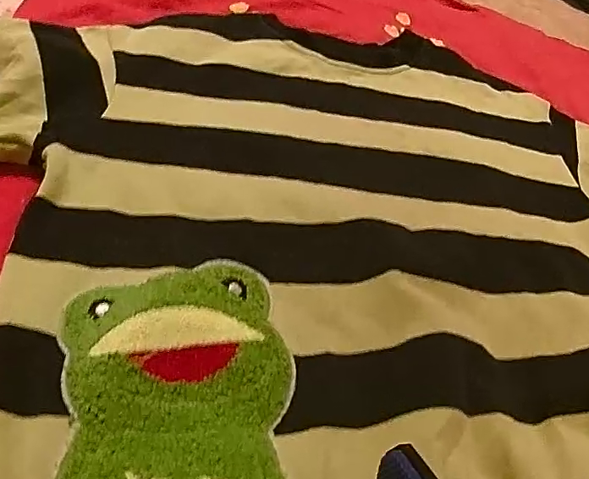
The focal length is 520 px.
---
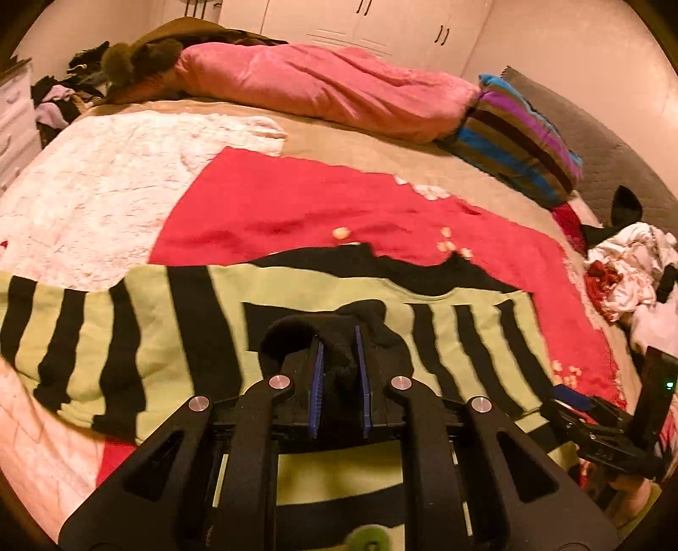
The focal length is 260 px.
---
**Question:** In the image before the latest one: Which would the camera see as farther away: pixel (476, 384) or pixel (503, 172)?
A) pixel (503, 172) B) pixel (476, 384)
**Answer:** A

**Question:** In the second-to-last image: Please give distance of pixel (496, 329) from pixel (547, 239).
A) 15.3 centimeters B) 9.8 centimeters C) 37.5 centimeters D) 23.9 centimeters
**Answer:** B

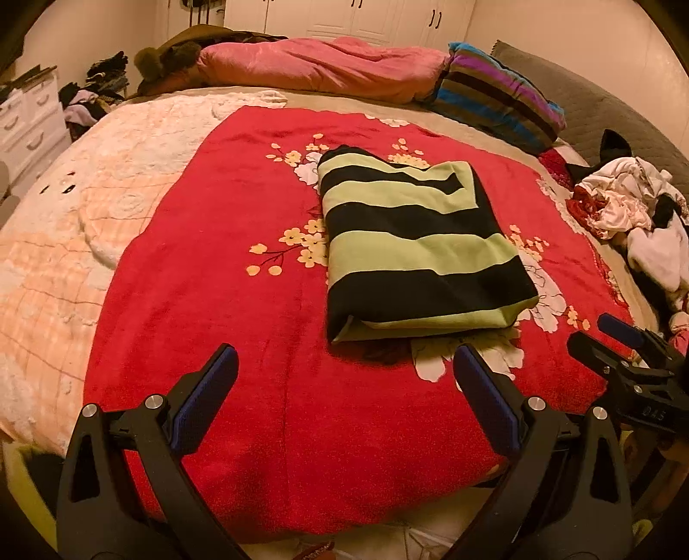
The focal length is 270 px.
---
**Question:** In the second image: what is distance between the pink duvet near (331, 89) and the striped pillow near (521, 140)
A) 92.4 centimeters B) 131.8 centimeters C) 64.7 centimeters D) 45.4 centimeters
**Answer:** C

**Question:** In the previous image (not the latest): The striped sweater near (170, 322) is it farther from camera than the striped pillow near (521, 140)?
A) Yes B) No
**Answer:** B

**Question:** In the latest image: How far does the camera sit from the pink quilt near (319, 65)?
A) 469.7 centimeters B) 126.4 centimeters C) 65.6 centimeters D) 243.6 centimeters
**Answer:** C

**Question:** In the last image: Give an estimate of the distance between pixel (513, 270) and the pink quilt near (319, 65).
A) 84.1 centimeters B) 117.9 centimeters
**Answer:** A

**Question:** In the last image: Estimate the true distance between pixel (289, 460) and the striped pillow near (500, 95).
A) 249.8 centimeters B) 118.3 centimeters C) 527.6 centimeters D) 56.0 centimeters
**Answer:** B

